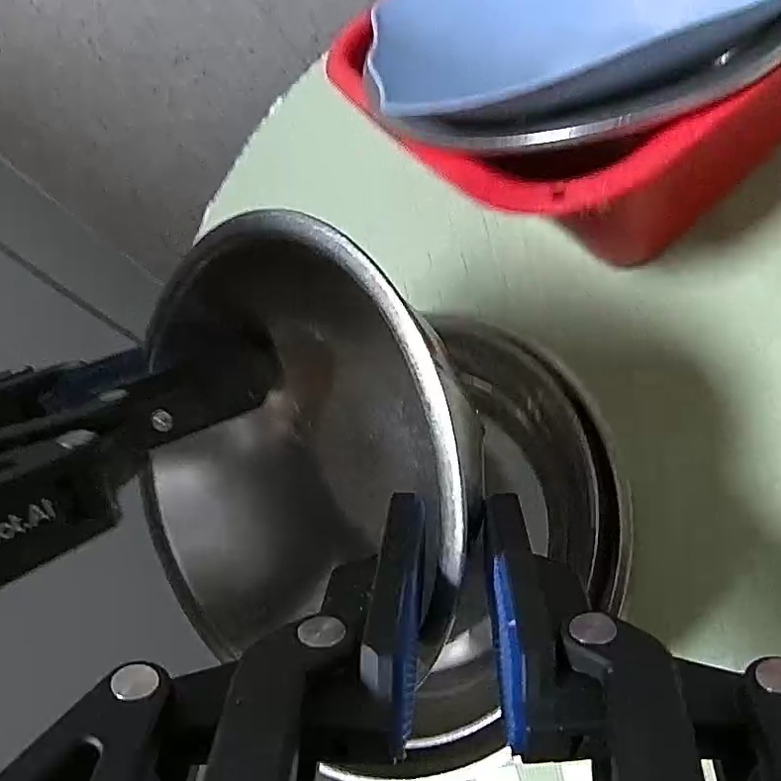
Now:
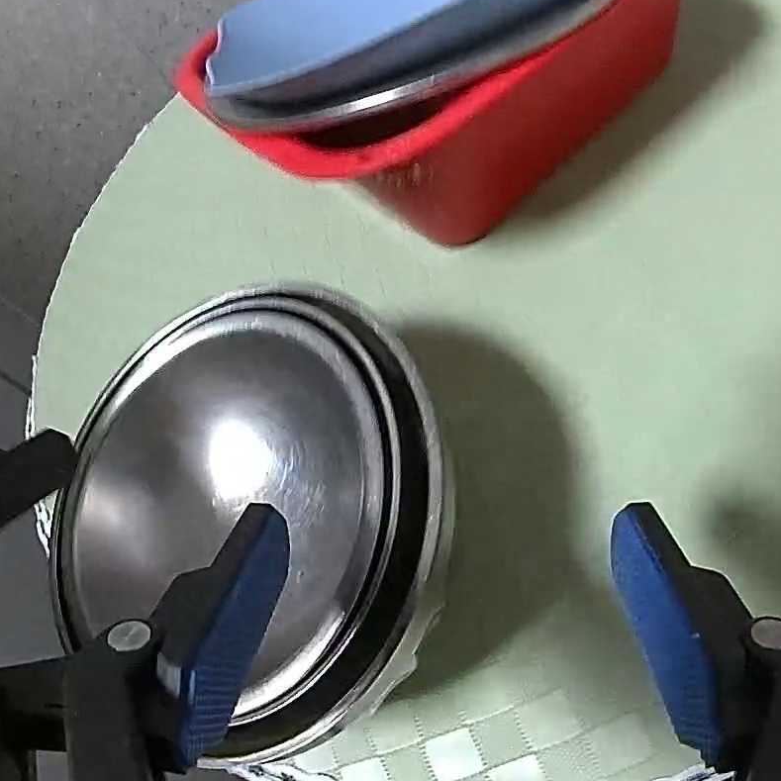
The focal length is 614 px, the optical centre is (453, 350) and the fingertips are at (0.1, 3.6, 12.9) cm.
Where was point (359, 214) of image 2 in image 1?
[525, 223]
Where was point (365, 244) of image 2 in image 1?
[529, 255]
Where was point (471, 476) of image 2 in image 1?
[646, 503]
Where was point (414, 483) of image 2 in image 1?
[609, 510]
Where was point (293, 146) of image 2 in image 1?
[475, 170]
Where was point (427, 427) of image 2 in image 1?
[610, 454]
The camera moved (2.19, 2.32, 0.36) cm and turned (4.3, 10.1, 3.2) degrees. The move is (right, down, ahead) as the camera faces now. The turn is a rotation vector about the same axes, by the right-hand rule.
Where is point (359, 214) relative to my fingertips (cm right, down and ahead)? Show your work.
Match in image 1: (525, 223)
Lens distortion: small
Without the rotation = (525, 223) rotated by (-4.3, -10.1, -3.2) degrees = (410, 270)
Parallax in y = 270 - 214 = 56 px
Pixels from centre = 270 - 350 = -80 px
Depth = (focal length * move down - pixels from centre * move ahead) / parallax = (614 * 2.32 - (-80) * 0.36) / 56 = (1424.48 - (-28.8)) / 56 = 1453.28 / 56 = 26.0 cm
Right of the camera ~ -4.0 cm
Down from the camera ~ -5.9 cm
From the fingertips = (right, down, depth) - fingertips = (-4.0, -5.9, 26.0) - (0.1, 3.6, 12.9) = (-4.1, -9.5, 13.1) cm
Between the fingers? no
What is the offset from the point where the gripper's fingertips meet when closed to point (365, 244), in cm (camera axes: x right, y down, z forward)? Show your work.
Match in image 1: (529, 255)
Lens distortion: small
Without the rotation = (529, 255) rotated by (-4.3, -10.1, -3.2) degrees = (416, 301)
Parallax in y = 301 - 244 = 57 px
Pixels from centre = 301 - 350 = -49 px
Depth = (focal length * move down - pixels from centre * move ahead) / parallax = (614 * 2.32 - (-49) * 0.36) / 57 = (1424.48 - (-17.64)) / 57 = 1442.12 / 57 = 25.3 cm
Right of the camera ~ -3.7 cm
Down from the camera ~ -4.5 cm
From the fingertips = (right, down, depth) - fingertips = (-3.7, -4.5, 25.3) - (0.1, 3.6, 12.9) = (-3.8, -8.1, 12.4) cm
Between the fingers? no
